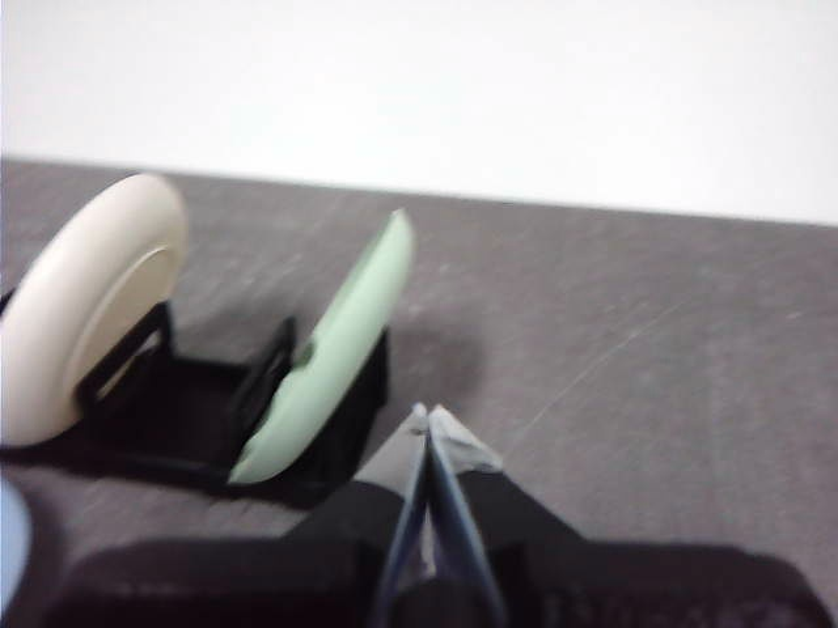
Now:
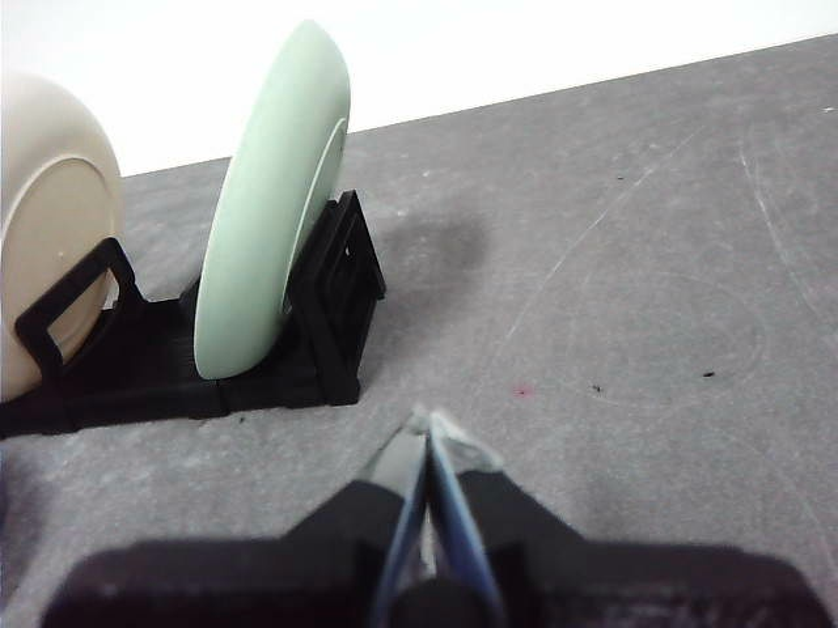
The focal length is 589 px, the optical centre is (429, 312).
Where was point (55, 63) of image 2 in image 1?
[117, 56]
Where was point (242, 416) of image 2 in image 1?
[248, 505]
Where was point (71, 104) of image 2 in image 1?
[163, 200]
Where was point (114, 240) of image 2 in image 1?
[164, 304]
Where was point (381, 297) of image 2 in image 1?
[384, 406]
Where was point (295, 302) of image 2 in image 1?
[324, 441]
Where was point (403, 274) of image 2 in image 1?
[406, 383]
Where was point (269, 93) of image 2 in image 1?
[353, 300]
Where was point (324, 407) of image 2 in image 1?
hidden
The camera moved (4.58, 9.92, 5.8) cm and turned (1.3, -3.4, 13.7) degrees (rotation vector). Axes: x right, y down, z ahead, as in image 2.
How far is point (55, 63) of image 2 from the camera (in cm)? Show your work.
In image 1: (117, 56)
Lens distortion: small
Without the rotation = (117, 56) rotated by (-1.3, 3.4, -13.7) degrees = (115, 153)
Disparity in y = 153 − 63 = 90 px
Pixels from centre = 153 − 312 = -159 px
Depth = (focal length × move down − pixels from centre × move ahead) ÷ disparity = (589 × 9.92 − (-159) × 5.8) ÷ 90 = (5842.88 − (-922.2)) ÷ 90 = 6765.08 ÷ 90 = 75.2 cm
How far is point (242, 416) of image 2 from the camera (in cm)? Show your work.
In image 1: (248, 505)
Lens distortion: small
Without the rotation = (248, 505) rotated by (-1.3, 3.4, -13.7) degrees = (336, 550)
Disparity in y = 550 − 416 = 134 px
Pixels from centre = 550 − 312 = 238 px
Depth = (focal length × move down − pixels from centre × move ahead) ÷ disparity = (589 × 9.92 − 238 × 5.8) ÷ 134 = (5842.88 − 1380.4) ÷ 134 = 4462.48 ÷ 134 = 33.3 cm
